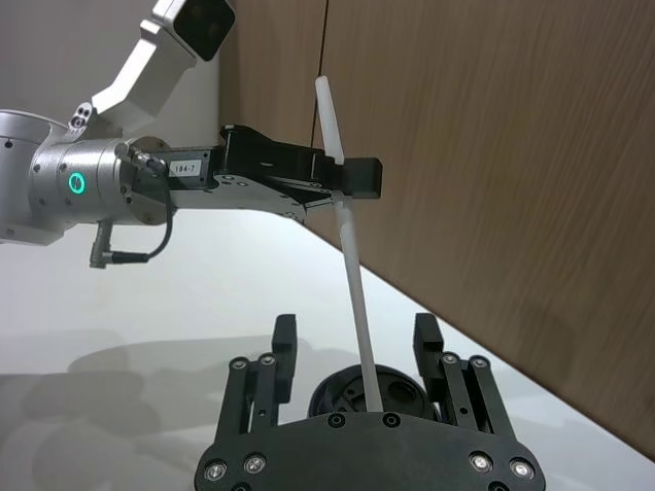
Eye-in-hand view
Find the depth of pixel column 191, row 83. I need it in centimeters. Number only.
84.8

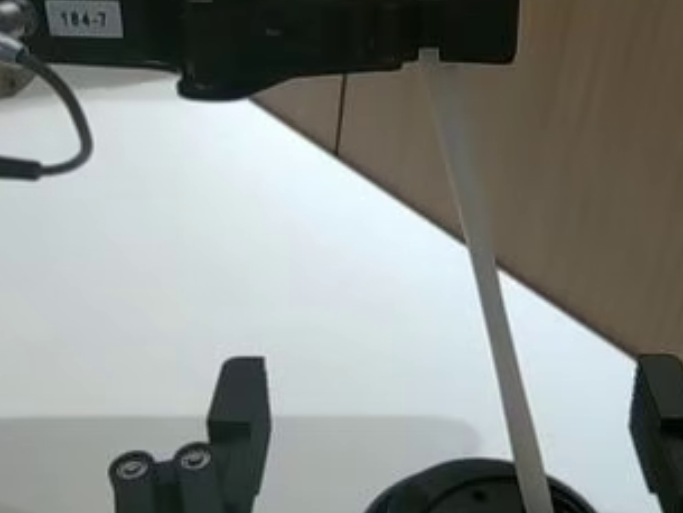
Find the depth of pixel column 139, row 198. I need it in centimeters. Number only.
62.8

